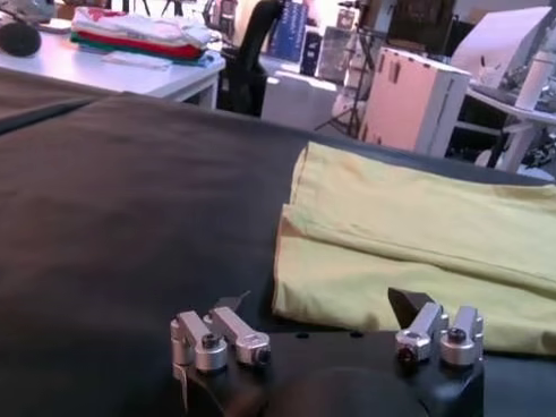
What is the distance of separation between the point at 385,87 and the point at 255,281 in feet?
4.931

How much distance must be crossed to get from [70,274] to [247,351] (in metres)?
0.140

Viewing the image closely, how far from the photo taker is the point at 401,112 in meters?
1.342

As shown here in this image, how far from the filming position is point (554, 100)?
237.4 cm

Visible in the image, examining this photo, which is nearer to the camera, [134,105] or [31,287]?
[31,287]

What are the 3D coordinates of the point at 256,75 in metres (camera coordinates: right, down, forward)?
(-0.105, -0.668, 1.883)

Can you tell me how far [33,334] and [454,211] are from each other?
1.283 feet

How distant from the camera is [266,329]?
23.1 centimetres

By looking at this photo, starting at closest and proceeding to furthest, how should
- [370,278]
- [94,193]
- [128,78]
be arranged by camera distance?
[370,278], [94,193], [128,78]

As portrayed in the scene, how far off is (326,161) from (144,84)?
0.395 m

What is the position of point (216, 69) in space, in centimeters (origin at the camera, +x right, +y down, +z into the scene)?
(-16.5, -37.9, 103.2)

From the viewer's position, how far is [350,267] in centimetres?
28.3

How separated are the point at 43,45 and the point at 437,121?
41.50 inches

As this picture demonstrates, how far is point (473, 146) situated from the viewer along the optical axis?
11.773 ft

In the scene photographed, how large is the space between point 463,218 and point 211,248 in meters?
0.280

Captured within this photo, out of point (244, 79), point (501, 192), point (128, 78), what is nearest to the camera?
point (501, 192)

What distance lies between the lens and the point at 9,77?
56.3 cm

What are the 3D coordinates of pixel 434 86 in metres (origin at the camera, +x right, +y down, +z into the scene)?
(0.480, -0.373, 1.103)

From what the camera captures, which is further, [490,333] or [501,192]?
[501,192]

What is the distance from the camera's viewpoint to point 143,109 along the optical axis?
530 mm

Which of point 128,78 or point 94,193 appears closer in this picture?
point 94,193

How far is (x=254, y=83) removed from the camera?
1.900 m

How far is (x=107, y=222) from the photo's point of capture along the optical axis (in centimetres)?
28.9
